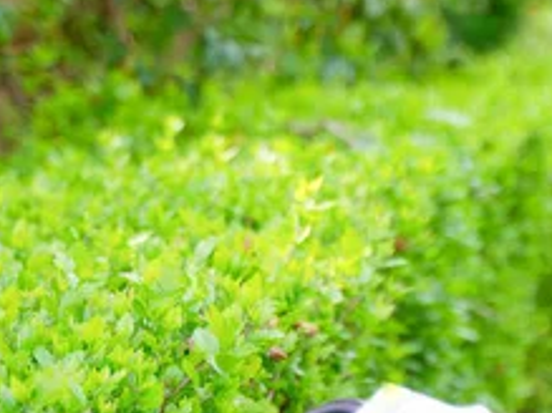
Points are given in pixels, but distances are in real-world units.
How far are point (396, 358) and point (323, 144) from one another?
3.48 feet

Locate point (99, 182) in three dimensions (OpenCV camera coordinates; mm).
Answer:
(-445, -60, 4272)

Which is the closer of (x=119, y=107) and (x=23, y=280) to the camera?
(x=23, y=280)

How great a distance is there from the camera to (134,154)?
5100mm

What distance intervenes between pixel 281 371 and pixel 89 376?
72cm

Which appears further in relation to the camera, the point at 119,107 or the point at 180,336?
the point at 119,107

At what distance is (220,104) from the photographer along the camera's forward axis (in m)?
5.81

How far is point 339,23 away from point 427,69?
1.47m

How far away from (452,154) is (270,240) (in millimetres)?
1478

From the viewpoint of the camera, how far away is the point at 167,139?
15.7 feet

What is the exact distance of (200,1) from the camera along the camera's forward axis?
20.5ft

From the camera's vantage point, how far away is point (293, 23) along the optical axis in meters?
7.00

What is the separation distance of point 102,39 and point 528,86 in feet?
8.72

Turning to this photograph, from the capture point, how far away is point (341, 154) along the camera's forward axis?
464cm

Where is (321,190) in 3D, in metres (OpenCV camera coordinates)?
(0.11, -0.04, 4.11)

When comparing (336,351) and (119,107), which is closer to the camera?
(336,351)

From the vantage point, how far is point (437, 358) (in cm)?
427

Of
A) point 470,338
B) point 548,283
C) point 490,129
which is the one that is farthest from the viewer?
point 548,283

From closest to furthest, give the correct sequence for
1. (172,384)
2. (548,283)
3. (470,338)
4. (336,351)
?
(172,384)
(336,351)
(470,338)
(548,283)

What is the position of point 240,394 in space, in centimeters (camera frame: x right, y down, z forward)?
(-6, 32, 284)

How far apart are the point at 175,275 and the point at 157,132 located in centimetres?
234

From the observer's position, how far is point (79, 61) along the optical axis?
6482 millimetres

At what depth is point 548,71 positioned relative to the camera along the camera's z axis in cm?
966
